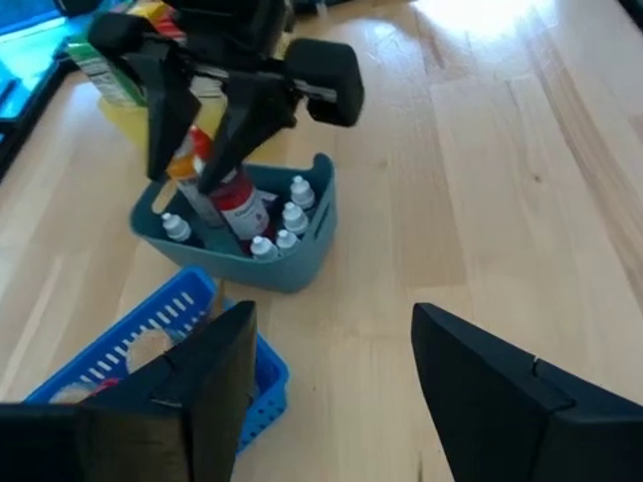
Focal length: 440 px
What is the true 3D distance from point (180, 359) to point (173, 255)? Give it in m.
=> 0.273m
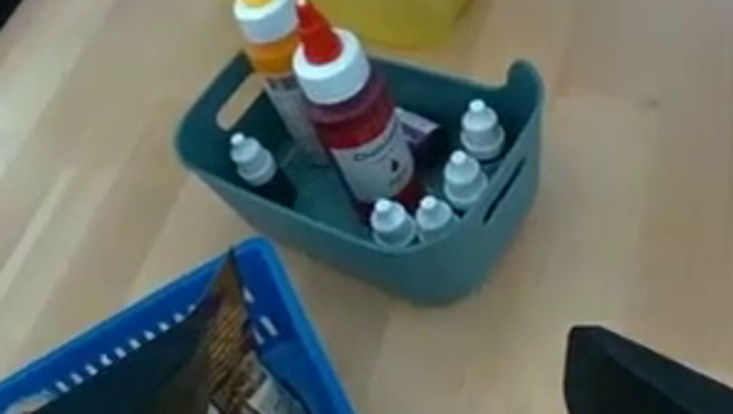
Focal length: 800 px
What is the true 3D distance from point (58, 412) to point (154, 95)? Give it in m.
=> 0.442m
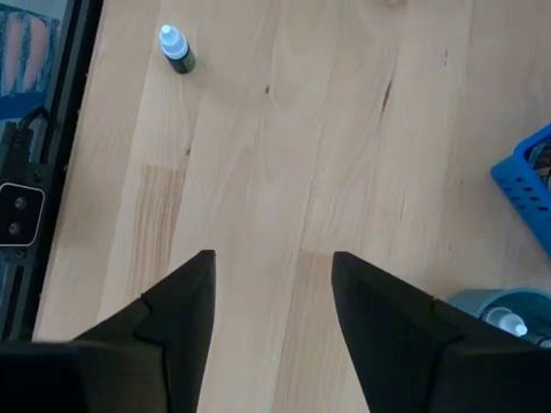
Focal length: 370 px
What is the true 3D distance from point (541, 47) to point (522, 161)? Give it in m.
=> 0.121m
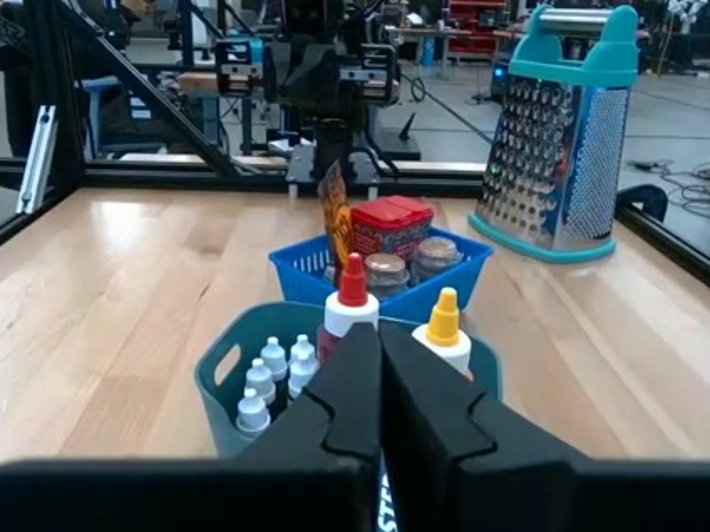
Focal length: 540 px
What is the true 3D distance from point (81, 429) to point (668, 447)? Give it in m.
=> 0.355m
